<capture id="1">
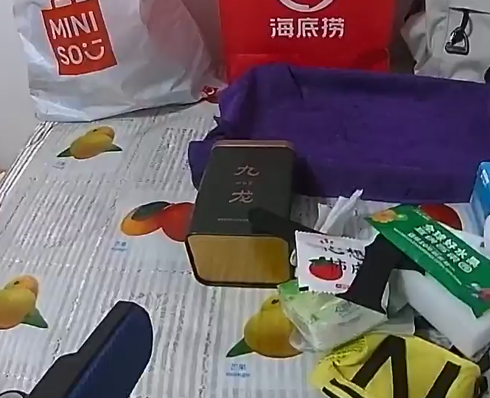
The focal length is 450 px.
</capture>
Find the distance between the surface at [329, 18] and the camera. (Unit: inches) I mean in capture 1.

Around 21.1 inches

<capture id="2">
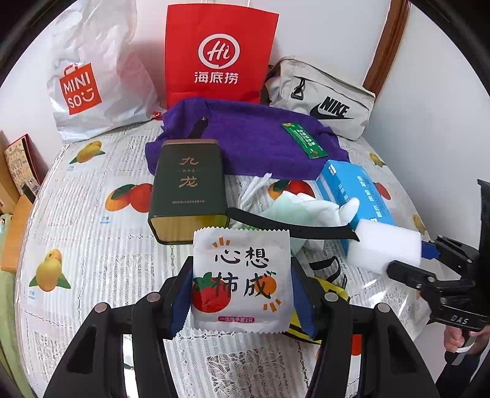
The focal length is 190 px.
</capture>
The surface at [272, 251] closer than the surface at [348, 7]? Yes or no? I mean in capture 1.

Yes

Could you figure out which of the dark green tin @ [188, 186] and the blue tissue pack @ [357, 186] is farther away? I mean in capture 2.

The blue tissue pack

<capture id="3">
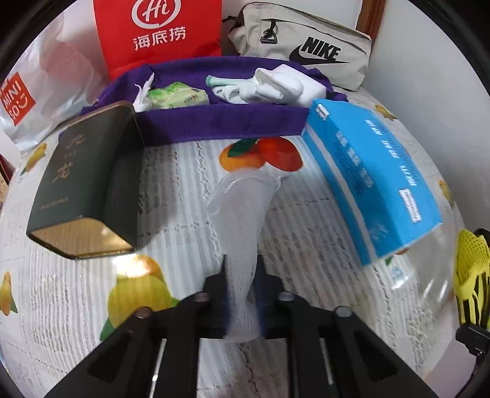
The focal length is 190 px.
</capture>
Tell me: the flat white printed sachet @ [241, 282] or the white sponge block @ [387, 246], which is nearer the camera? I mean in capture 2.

The flat white printed sachet

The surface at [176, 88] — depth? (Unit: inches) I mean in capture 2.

Around 13.3 inches

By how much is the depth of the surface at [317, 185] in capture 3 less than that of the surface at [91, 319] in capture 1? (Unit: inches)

7.4 inches

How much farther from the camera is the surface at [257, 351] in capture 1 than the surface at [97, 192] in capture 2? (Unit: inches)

3.7 inches

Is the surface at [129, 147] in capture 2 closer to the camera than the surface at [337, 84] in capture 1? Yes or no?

Yes

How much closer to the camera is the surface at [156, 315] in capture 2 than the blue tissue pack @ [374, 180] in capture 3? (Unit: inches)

1.6 inches

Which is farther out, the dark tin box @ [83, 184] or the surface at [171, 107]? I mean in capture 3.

The surface at [171, 107]

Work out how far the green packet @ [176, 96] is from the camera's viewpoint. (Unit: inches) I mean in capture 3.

Around 6.9 inches

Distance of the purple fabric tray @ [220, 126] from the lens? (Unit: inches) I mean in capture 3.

Around 6.8 inches

